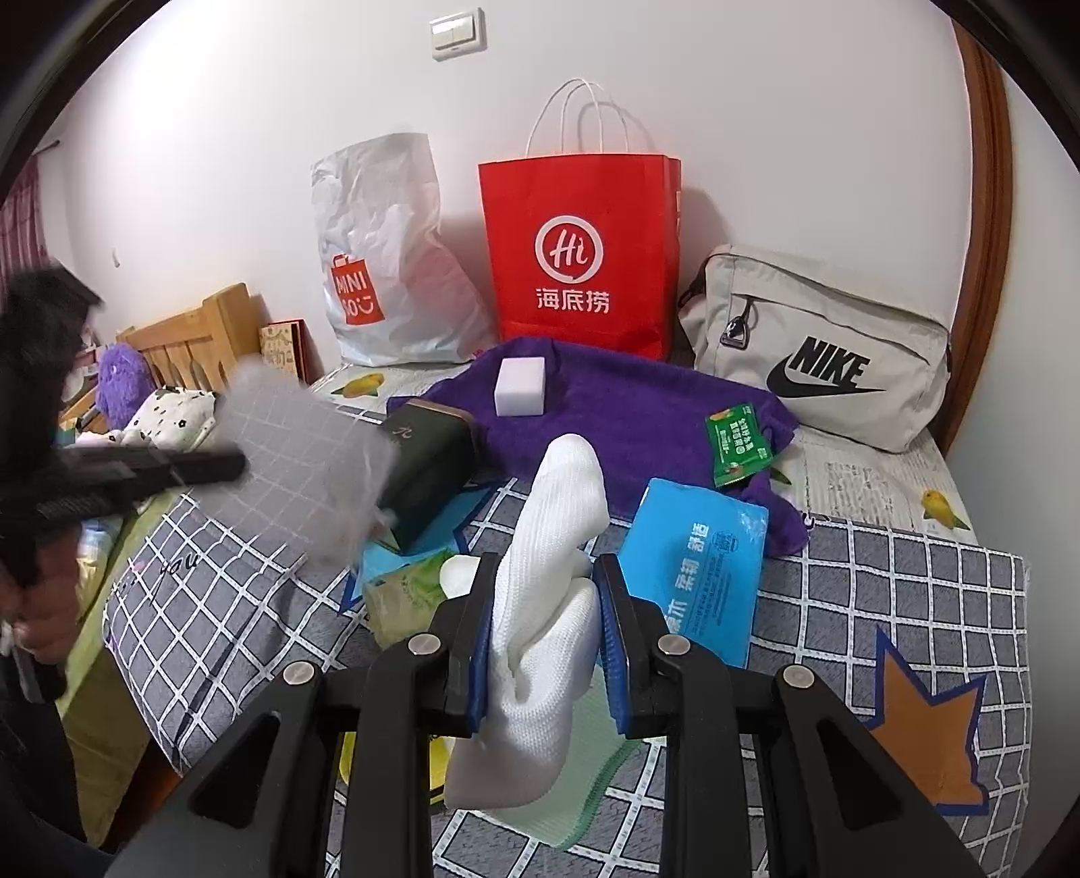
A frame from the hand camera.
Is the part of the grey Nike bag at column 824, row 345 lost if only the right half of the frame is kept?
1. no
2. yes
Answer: 1
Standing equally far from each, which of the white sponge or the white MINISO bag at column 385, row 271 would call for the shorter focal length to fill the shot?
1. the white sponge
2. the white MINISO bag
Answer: 2
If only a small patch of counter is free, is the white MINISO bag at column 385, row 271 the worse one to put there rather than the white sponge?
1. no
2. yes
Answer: 2
